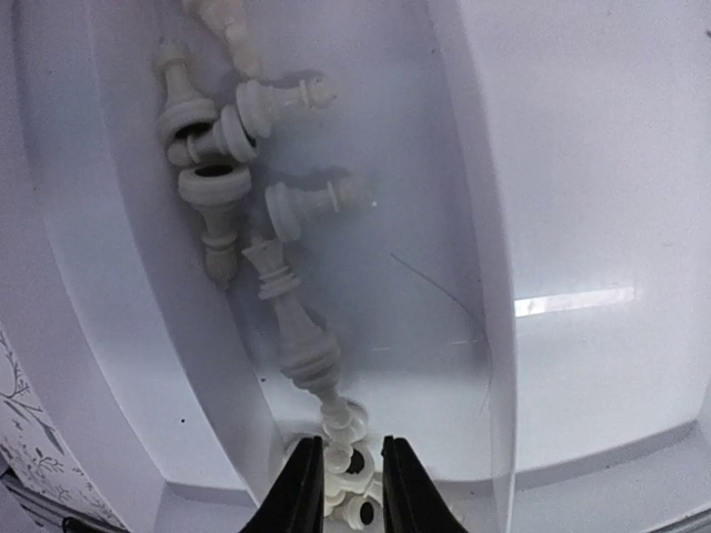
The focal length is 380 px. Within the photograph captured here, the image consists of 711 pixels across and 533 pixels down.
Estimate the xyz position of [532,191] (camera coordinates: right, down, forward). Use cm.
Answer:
(4.9, -1.9, 9.5)

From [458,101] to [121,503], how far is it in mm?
202

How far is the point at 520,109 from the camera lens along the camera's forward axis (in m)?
0.09

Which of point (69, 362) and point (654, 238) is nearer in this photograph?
point (654, 238)

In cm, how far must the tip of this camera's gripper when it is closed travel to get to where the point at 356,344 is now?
3.4

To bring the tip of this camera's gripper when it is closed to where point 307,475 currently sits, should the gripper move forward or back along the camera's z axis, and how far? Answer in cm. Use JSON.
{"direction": "back", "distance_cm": 1.8}

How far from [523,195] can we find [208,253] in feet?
0.29

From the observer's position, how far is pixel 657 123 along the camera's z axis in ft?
0.27

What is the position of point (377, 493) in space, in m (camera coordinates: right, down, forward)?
(0.010, 0.089, 0.127)

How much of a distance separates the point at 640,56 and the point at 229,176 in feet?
0.40

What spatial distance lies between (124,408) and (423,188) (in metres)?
0.15

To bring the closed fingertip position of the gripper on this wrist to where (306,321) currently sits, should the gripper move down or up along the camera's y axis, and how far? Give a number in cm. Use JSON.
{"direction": "up", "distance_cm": 3.5}

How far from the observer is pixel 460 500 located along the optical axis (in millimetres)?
130

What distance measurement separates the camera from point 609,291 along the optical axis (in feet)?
0.33

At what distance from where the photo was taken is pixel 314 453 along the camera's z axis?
0.09 metres

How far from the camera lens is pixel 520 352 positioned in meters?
0.11

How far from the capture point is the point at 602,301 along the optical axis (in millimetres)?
101

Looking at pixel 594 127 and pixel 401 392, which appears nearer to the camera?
pixel 594 127

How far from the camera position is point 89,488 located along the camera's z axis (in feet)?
0.60

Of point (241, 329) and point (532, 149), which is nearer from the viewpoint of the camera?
point (532, 149)

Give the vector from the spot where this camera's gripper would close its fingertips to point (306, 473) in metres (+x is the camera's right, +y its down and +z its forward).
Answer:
(-0.011, -0.004, -0.018)

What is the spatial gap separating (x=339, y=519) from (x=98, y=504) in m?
0.20

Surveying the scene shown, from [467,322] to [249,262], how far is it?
2.63 inches

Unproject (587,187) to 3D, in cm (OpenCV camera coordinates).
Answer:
(6.6, -2.1, 9.2)

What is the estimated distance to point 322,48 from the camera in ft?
0.29
